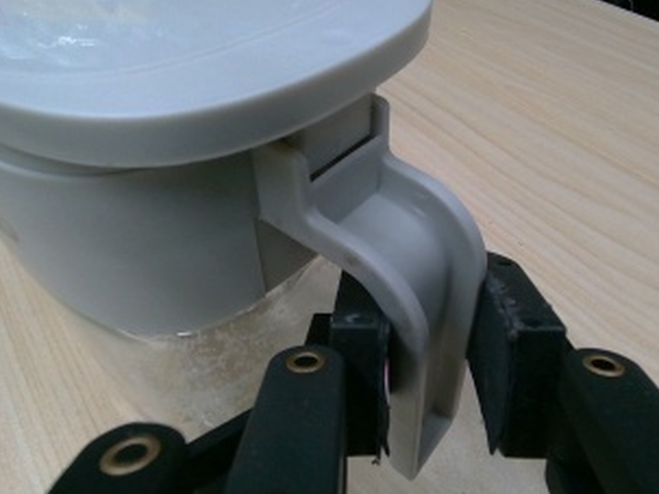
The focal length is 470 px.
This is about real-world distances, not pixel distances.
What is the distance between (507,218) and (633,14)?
0.920 ft

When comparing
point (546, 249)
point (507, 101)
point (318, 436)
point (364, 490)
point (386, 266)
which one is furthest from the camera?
point (507, 101)

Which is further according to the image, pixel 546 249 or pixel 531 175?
pixel 531 175

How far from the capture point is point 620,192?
0.212m

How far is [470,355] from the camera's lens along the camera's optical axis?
92 millimetres

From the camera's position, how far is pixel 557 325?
7.0cm

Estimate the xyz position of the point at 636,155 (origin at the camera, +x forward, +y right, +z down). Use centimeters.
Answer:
(23.0, 16.0, -4.8)

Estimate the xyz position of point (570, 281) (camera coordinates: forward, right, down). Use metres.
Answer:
(0.177, 0.095, 0.014)

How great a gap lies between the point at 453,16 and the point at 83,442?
0.348 m

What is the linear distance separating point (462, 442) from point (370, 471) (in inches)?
1.14

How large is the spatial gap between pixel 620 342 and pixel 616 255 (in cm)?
4.4

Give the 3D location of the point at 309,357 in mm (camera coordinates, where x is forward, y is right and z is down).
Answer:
(73, -3, 17)

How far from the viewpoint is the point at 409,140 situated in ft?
0.795

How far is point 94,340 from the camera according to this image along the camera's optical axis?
16.9 centimetres

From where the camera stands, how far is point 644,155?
0.230 metres

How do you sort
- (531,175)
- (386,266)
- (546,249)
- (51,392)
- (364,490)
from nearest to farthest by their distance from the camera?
(386,266) < (364,490) < (51,392) < (546,249) < (531,175)

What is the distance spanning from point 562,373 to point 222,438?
0.050 meters

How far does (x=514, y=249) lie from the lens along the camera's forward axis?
0.189 m

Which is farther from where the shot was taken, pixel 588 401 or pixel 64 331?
pixel 64 331

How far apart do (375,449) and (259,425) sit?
0.085 ft

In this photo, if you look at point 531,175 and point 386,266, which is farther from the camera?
point 531,175

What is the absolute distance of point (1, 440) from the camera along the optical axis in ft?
0.483

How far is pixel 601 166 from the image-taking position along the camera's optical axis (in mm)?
225
